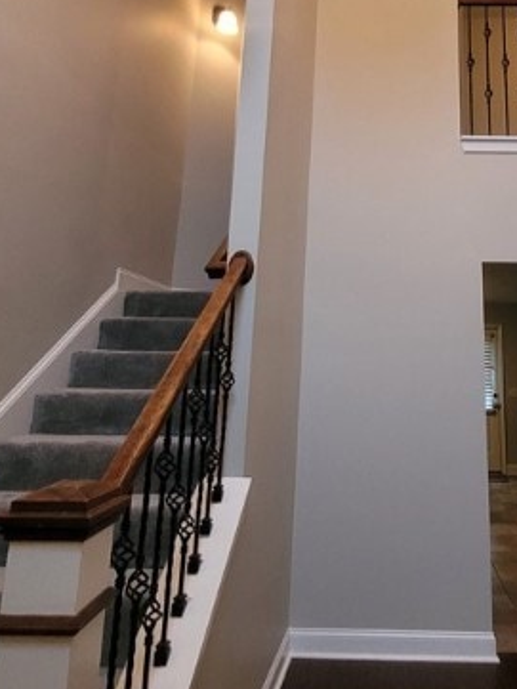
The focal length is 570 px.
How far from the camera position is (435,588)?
10.6 feet

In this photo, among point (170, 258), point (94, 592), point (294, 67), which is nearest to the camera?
point (94, 592)

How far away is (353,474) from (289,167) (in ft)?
5.64

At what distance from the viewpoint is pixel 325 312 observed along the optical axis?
132 inches

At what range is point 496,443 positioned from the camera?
890cm

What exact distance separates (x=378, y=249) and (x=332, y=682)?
2.18 metres

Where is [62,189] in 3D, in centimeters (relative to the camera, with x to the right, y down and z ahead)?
(-93, -79, 294)

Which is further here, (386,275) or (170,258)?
(170,258)

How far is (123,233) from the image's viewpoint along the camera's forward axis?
3.61m

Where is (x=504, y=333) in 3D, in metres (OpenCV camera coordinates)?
(4.02, -0.20, 8.85)

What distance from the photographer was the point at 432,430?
10.5 feet

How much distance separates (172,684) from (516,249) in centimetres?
263

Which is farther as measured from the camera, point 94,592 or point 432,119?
point 432,119

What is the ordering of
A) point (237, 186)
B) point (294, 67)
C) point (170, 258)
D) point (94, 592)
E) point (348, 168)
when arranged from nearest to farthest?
1. point (94, 592)
2. point (237, 186)
3. point (294, 67)
4. point (348, 168)
5. point (170, 258)

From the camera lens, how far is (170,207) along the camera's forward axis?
424 cm

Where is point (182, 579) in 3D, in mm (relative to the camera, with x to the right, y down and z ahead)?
(-189, 648, 1916)

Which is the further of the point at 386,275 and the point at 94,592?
the point at 386,275

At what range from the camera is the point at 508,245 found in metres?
3.16

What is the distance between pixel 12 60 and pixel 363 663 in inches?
130

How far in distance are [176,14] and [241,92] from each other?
2121 mm

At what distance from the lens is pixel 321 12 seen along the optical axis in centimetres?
340

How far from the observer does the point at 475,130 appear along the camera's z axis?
4756 millimetres

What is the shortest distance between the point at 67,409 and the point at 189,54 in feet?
9.54
